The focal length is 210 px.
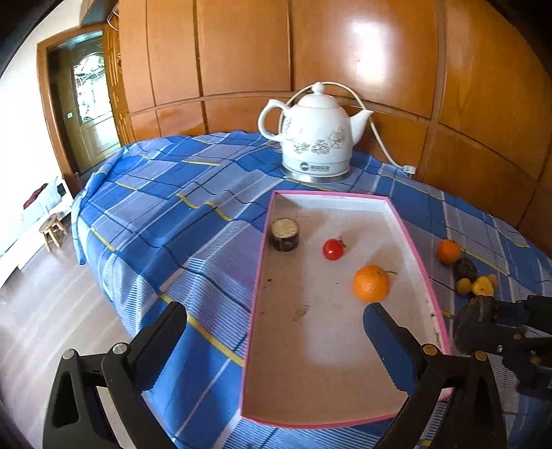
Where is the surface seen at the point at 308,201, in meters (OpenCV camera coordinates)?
(0.055, -0.063, 0.333)

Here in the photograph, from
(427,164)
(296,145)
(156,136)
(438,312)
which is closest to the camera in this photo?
(438,312)

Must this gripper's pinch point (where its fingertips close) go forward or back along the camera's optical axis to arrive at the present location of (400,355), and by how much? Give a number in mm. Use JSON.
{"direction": "back", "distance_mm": 65}

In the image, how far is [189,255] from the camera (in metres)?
0.273

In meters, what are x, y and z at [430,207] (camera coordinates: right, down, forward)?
(0.324, -0.070, 0.351)

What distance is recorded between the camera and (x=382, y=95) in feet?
1.244

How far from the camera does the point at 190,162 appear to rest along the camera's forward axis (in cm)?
52.8

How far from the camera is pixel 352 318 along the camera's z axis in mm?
199

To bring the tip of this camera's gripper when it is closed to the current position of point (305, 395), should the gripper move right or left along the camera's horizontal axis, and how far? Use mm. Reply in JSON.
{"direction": "right", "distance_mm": 27}

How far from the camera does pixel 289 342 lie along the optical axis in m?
0.185

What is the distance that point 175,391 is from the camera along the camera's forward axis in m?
0.146

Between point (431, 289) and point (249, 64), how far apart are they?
0.714 meters

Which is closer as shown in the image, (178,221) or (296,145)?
(178,221)

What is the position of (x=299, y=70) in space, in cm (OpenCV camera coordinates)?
(7.0, -46.5, 43.9)

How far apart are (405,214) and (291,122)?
0.274 meters

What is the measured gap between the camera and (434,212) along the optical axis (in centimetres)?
34.0

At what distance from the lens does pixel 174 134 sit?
0.854m

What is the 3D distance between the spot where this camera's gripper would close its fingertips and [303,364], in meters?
0.090

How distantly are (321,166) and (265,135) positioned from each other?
0.144 m

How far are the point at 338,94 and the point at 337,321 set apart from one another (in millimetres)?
528

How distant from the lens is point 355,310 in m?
0.205

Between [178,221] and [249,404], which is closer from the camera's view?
[249,404]

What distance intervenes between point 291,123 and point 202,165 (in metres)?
0.264

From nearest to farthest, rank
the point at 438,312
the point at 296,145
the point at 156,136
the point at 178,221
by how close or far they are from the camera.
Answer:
the point at 438,312 < the point at 178,221 < the point at 296,145 < the point at 156,136

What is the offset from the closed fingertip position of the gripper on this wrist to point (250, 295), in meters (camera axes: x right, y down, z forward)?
(-0.026, 0.024, 0.091)

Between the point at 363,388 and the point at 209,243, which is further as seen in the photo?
the point at 209,243

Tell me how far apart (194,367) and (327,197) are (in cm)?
29.6
